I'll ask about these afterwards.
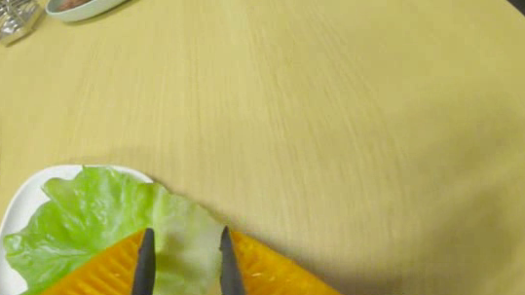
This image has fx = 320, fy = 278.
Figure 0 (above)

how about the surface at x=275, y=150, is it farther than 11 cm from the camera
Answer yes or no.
yes
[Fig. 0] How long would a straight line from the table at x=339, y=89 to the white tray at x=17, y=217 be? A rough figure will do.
28 cm
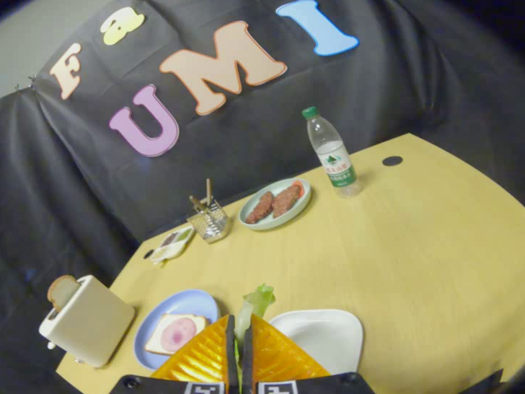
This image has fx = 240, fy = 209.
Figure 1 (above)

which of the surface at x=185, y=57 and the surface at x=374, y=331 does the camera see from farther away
the surface at x=185, y=57
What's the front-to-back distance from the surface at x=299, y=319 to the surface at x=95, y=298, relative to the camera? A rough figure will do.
12 cm
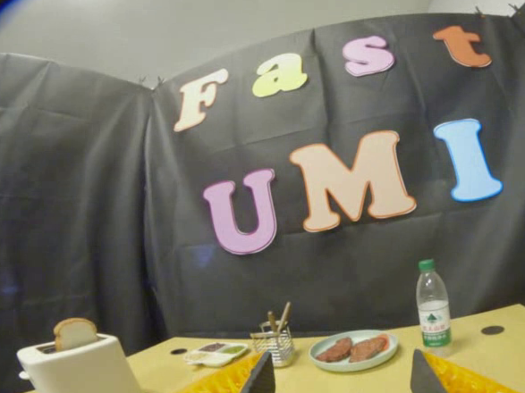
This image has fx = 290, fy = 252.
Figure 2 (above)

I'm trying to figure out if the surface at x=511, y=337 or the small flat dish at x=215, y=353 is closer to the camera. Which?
the surface at x=511, y=337
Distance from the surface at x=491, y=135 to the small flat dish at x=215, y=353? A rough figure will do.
122 cm
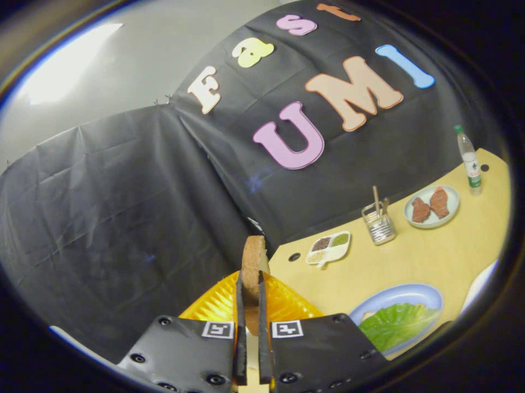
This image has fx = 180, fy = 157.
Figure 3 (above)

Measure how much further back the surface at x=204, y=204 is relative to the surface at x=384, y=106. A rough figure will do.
44 cm
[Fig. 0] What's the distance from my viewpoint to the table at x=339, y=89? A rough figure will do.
23 cm
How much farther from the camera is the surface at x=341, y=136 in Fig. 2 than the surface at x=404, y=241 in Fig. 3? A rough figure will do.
65 cm
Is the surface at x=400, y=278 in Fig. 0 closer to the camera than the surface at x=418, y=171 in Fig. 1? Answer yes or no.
yes
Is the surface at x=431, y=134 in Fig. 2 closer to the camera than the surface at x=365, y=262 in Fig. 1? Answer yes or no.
no
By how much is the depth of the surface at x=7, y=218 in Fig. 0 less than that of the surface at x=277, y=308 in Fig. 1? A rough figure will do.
14 cm
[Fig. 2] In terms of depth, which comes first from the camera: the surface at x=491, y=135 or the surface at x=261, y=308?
the surface at x=491, y=135
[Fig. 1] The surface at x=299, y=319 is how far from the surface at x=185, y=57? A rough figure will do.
102 cm
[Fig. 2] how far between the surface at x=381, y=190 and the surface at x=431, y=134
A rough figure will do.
30 cm
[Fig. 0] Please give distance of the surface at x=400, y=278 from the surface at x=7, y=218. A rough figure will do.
28 cm
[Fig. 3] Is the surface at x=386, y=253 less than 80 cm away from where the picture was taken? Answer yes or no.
yes
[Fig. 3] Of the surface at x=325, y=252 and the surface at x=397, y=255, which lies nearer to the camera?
the surface at x=397, y=255
